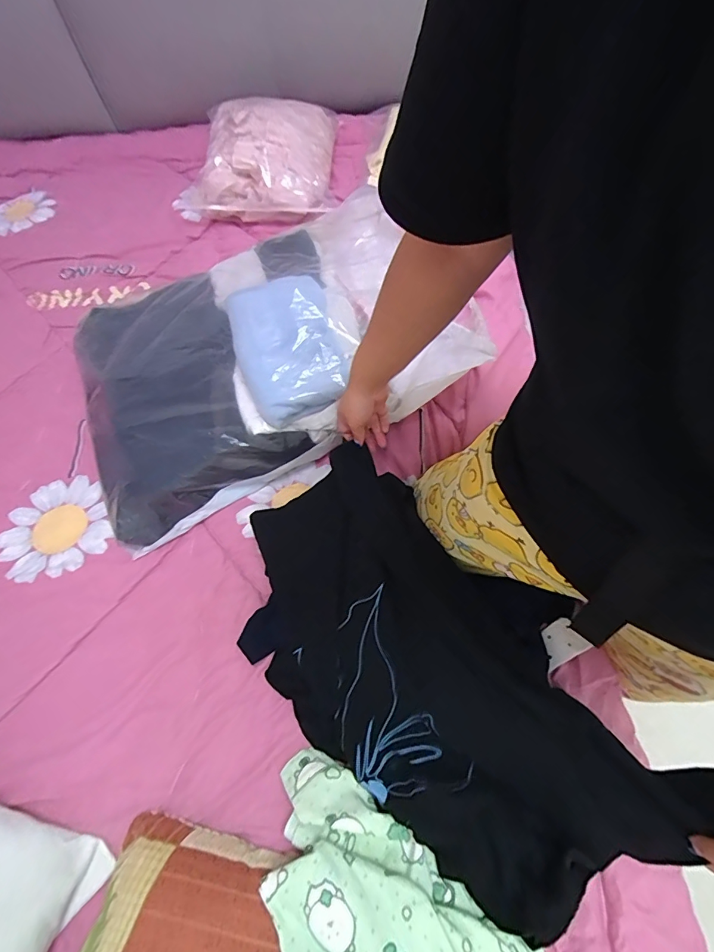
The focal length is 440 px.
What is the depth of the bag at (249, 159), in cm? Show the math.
Edge pixels: (182, 194), (329, 193)
Physical size: about 32.4 cm
Size in the image = sqrt((329 - 182)^2 + (194 - 193)^2) = 147 px
Depth = focal length * physical size / size in the image = 440 * 32.4 / 147 = 97.0 cm
